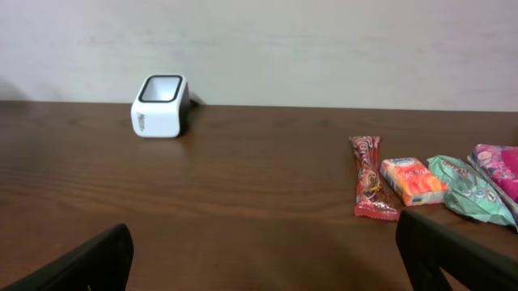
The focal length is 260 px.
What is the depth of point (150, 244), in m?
0.286
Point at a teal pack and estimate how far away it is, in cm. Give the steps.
Position in the image: (472, 198)
Edge pixels: (455, 211), (483, 179)
Size in the image = √((483 − 455)² + (211 − 179)²) = 43 px
Real size ≈ 5.0 cm
Distance from the camera = focal length × real size ÷ size in the image = 260 × 5.0 ÷ 43 = 30.2 cm
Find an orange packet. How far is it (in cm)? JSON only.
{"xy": [422, 190], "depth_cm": 32.5}
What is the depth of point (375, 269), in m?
0.261
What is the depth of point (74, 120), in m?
0.557
